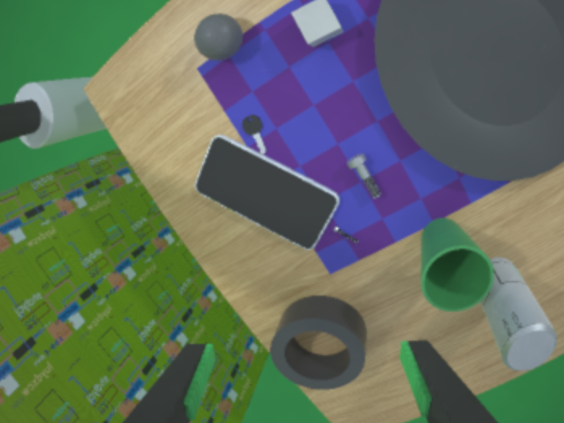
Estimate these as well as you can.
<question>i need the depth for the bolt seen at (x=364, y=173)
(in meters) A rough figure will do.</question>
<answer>0.36m.</answer>
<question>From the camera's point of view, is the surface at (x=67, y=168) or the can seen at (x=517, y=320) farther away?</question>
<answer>That would be the surface at (x=67, y=168).</answer>
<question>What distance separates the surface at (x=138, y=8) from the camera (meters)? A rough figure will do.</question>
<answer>Close to 0.99m.</answer>
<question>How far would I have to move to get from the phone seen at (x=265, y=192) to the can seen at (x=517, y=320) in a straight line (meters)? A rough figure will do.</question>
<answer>Close to 0.28m.</answer>
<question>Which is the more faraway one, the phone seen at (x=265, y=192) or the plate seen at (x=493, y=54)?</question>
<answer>I'd go with the phone.</answer>
